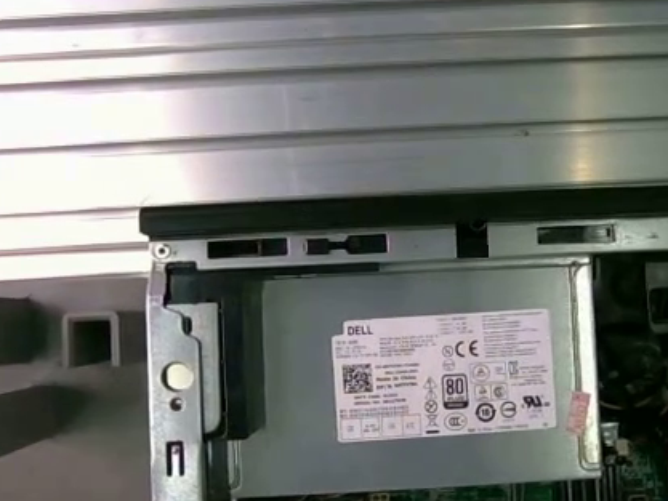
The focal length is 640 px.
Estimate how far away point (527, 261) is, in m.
0.221
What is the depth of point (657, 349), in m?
0.367
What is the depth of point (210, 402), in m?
0.207
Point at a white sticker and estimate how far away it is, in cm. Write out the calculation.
Location: (423, 378)
Edges: (335, 382), (551, 368)
Apparent span = sqrt((551 - 335)^2 + (382 - 368)^2) = 216 px
Real span ≈ 7.6 cm
Distance = focal length * real span / apparent span = 640 * 7.6 / 216 = 22.5 cm
